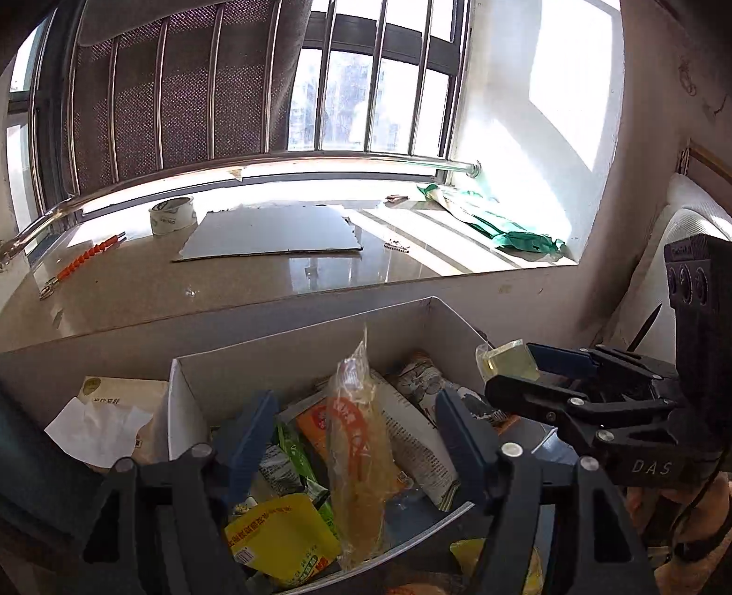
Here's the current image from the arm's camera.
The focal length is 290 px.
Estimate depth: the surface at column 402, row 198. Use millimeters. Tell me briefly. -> Estimated at 687 mm.
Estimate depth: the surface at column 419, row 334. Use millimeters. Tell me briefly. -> Estimated at 346 mm.
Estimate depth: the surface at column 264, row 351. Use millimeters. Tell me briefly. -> Estimated at 251 mm.
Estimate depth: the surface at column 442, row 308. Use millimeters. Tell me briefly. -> Estimated at 324 mm.
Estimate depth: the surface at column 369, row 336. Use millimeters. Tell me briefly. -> Estimated at 308 mm.
